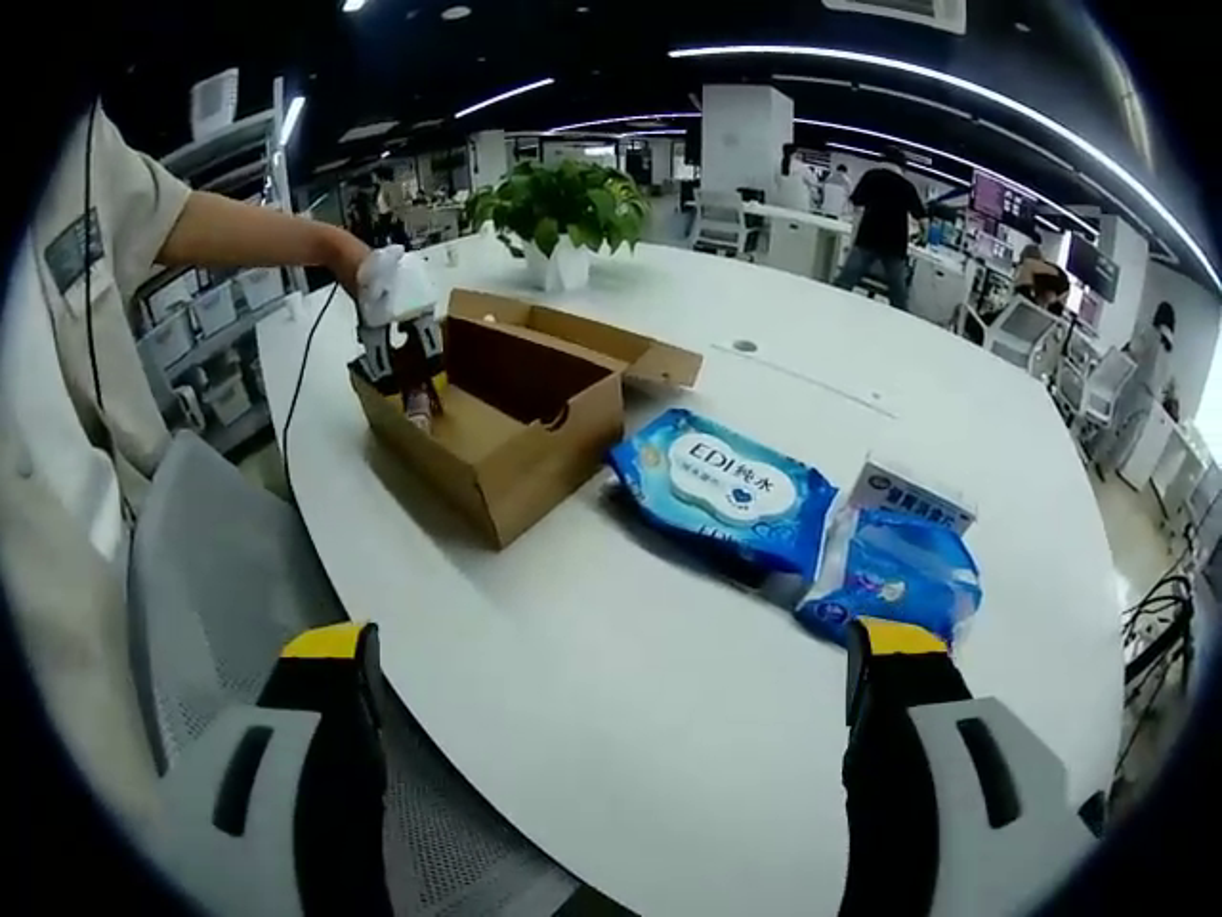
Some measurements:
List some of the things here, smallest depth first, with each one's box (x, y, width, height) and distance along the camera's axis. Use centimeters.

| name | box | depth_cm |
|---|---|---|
| blue wet wipes pack | [796, 508, 185, 136] | 21.5 |
| white small box | [848, 455, 128, 80] | 27.6 |
| blue wet wipes pack | [609, 409, 227, 174] | 31.0 |
| brown cardboard box | [349, 290, 352, 258] | 42.9 |
| green potted plant | [468, 160, 181, 130] | 66.8 |
| white office chair | [691, 189, 57, 69] | 290.7 |

